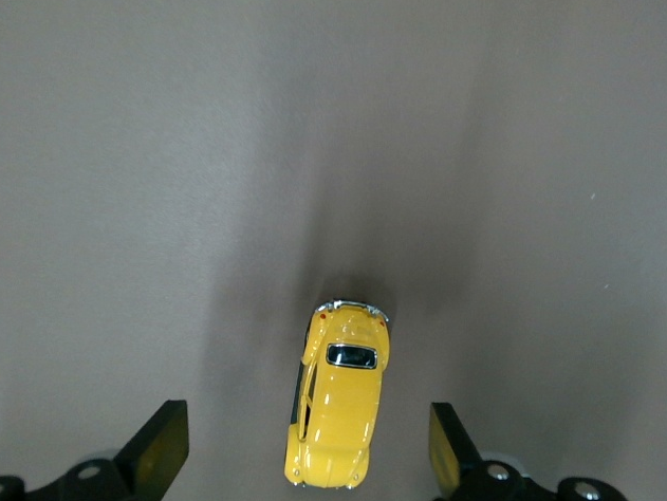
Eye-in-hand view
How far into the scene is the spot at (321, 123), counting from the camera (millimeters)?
About 220 millimetres.
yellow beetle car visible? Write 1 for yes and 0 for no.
1
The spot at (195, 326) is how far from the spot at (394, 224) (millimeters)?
About 124 millimetres.
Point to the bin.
The camera can't see the bin from here.
